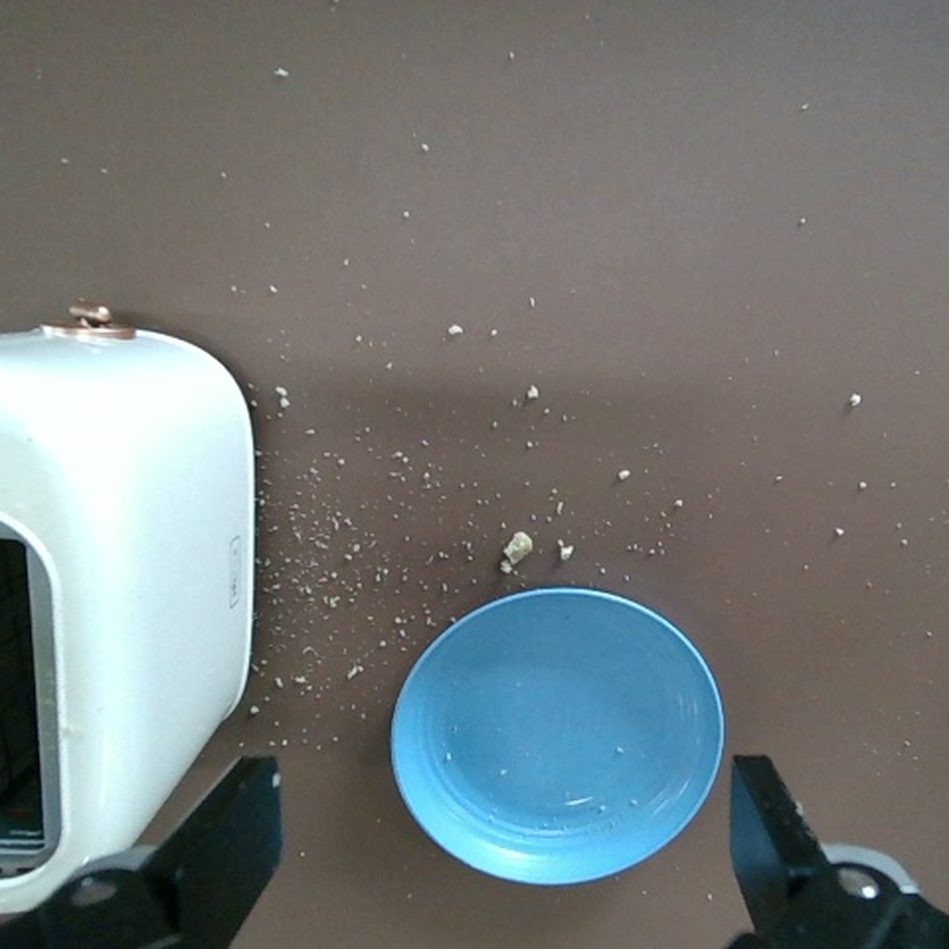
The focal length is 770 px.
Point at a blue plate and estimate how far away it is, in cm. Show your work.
Location: (560, 726)
Edge pixels: (392, 736), (722, 736)
Size in pixels = 722 - 392 = 330 px
Real size ~ 19.5 cm
Distance from the camera = focal length * real size / size in pixels = 770 * 19.5 / 330 = 45.5 cm
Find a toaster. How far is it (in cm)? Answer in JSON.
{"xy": [86, 483], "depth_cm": 26.5}
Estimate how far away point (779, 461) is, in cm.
44.5
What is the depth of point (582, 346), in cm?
42.2
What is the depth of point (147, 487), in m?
0.292
